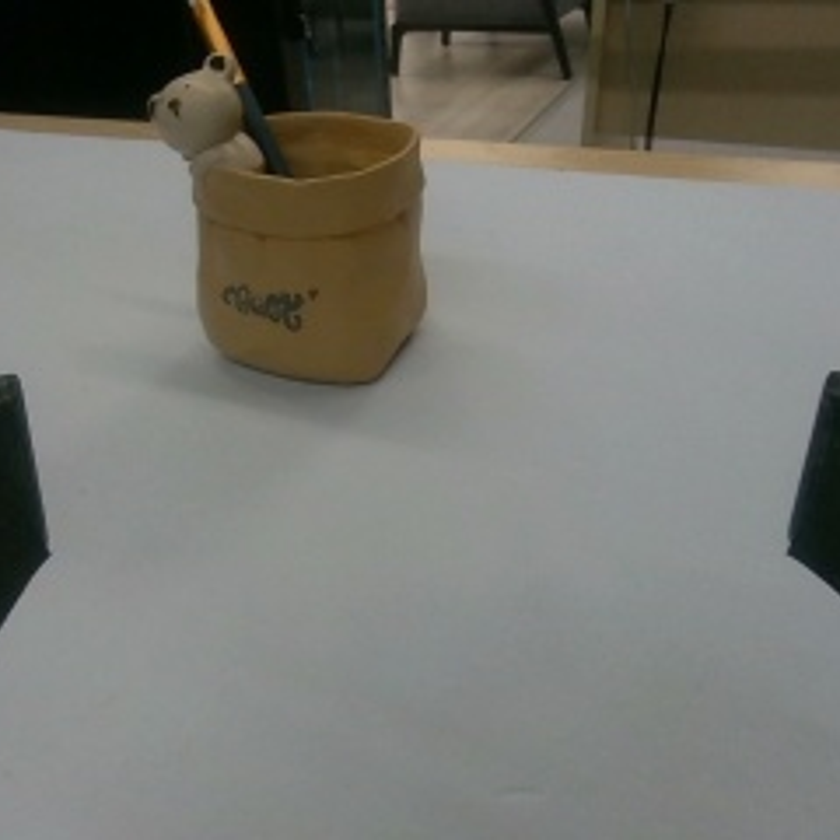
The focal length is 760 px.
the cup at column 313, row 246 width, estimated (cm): 7
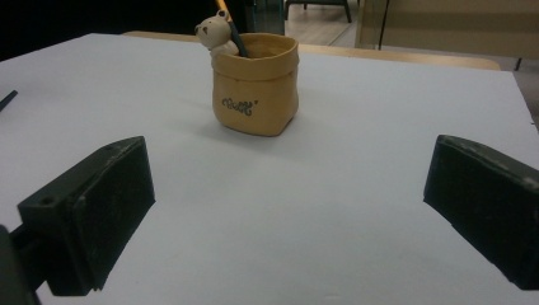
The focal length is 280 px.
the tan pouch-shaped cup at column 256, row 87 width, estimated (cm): 8
